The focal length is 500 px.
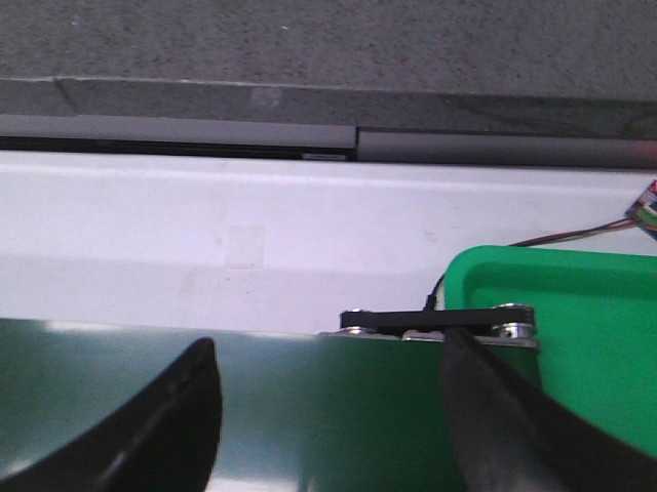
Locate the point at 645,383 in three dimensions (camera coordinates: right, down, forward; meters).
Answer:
(0.219, 0.103, 0.349)

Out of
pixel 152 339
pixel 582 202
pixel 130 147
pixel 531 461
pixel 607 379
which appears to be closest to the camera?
pixel 531 461

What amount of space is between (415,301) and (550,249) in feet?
0.337

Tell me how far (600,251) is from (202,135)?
0.337 meters

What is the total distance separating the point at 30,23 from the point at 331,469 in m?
0.394

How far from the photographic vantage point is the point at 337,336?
0.980 ft

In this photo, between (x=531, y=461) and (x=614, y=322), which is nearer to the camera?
(x=531, y=461)

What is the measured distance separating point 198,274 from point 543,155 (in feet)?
0.988

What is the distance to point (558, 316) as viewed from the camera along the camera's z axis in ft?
1.210

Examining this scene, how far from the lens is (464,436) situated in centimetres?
9.8

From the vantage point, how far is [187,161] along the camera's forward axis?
0.448m

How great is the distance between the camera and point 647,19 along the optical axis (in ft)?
1.289

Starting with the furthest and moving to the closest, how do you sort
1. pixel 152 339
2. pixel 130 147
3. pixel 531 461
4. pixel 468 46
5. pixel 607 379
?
1. pixel 130 147
2. pixel 468 46
3. pixel 607 379
4. pixel 152 339
5. pixel 531 461

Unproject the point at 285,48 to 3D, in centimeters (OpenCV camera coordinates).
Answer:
(-3.0, -14.0, 38.2)

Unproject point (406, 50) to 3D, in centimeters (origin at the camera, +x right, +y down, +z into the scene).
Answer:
(6.0, -13.7, 38.0)

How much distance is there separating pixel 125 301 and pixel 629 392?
14.23 inches

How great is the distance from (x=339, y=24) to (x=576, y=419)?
1.225ft

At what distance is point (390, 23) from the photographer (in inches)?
15.58

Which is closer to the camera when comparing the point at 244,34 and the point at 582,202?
the point at 244,34

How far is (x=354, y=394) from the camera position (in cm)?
28.3

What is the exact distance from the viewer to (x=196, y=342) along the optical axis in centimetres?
10.9

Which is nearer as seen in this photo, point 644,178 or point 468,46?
point 468,46

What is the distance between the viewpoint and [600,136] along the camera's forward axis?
0.407 meters
